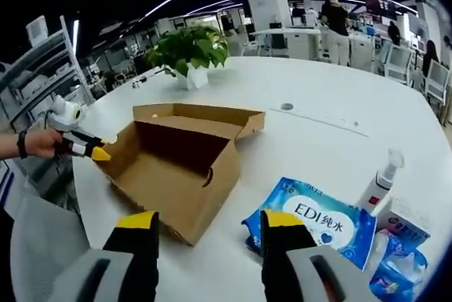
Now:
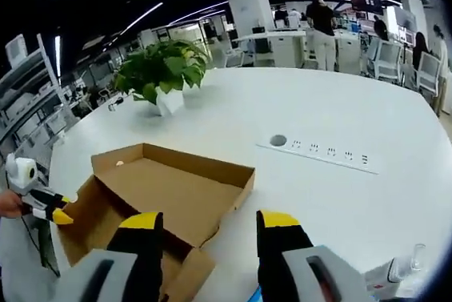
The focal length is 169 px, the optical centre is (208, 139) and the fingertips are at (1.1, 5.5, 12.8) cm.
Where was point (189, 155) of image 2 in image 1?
[213, 107]
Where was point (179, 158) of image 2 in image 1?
[205, 111]
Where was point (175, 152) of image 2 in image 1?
[202, 107]
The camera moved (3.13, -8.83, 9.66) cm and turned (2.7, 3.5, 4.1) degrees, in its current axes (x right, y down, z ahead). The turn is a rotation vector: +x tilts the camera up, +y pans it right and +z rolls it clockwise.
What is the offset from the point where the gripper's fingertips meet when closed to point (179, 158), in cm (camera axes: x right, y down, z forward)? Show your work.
Same point in image 1: (205, 111)
Lens distortion: small
Corrected for the turn = (205, 111) rotated by (-2.7, -3.5, -4.1) degrees = (193, 120)
Shift in y = 120 − 158 = -38 px
Pixels from centre = 120 − 139 = -19 px
Depth = (focal length × move down − pixels from centre × move ahead) ÷ shift = (169 × (-8.83) − (-19) × 9.66) ÷ (-38) = (-1492.27 − (-183.54)) ÷ (-38) = -1308.73 ÷ (-38) = 34.4 cm
Right of the camera = (x − centre x) × depth ÷ focal length = (179 − 208) × 34.4 ÷ 169 = -5.9 cm
Down from the camera = (y − centre y) × depth ÷ focal length = (158 − 139) × 34.4 ÷ 169 = 3.9 cm
From the fingertips = (right, down, depth) − fingertips = (-5.9, 3.9, 34.4) − (1.1, 5.5, 12.8) = (-7.0, -1.6, 21.6) cm
If I closed now, would that point be between the fingertips? no
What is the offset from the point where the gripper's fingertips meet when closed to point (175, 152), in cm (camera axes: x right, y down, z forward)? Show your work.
Same point in image 1: (202, 107)
Lens distortion: small
Corrected for the turn = (202, 107) rotated by (-2.7, -3.5, -4.1) degrees = (190, 116)
Shift in y = 116 − 152 = -36 px
Pixels from centre = 116 − 139 = -23 px
Depth = (focal length × move down − pixels from centre × move ahead) ÷ shift = (169 × (-8.83) − (-23) × 9.66) ÷ (-36) = (-1492.27 − (-222.18)) ÷ (-36) = -1270.09 ÷ (-36) = 35.3 cm
Right of the camera ≈ -7.0 cm
Down from the camera ≈ 2.9 cm
From the fingertips = (right, down, depth) − fingertips = (-7.0, 2.9, 35.3) − (1.1, 5.5, 12.8) = (-8.1, -2.6, 22.5) cm
If I closed now, would that point be between the fingertips? no
